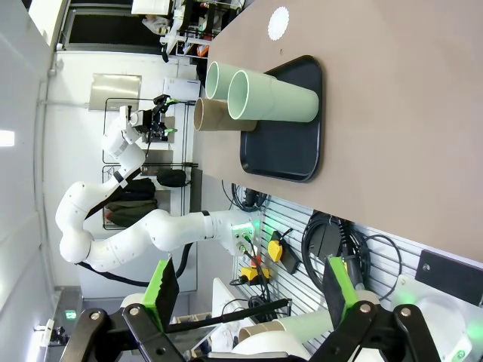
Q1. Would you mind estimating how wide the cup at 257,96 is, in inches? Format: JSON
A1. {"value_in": 2.9}

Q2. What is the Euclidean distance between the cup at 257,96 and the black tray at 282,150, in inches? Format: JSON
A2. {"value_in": 8.3}

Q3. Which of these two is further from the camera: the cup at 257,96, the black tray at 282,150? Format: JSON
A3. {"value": "black tray"}

